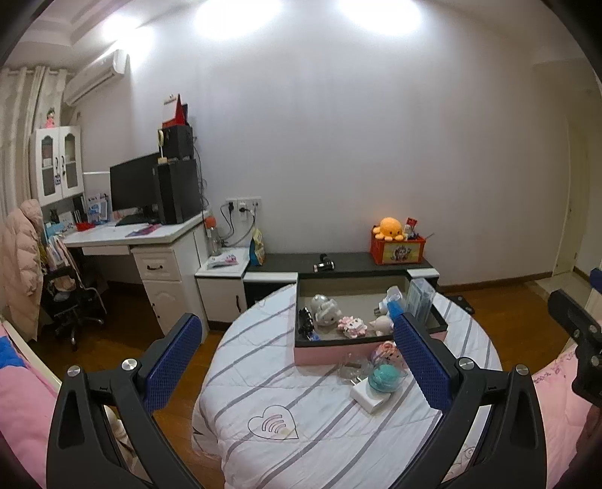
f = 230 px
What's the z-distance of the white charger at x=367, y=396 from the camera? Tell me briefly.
Somewhere near 26.7 centimeters.
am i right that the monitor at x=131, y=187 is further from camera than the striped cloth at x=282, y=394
Yes
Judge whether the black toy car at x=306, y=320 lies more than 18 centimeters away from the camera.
Yes
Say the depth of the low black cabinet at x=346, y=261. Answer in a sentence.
It's about 143.3 centimeters away.
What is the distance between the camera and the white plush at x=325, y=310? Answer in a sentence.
Its depth is about 43.2 centimeters.
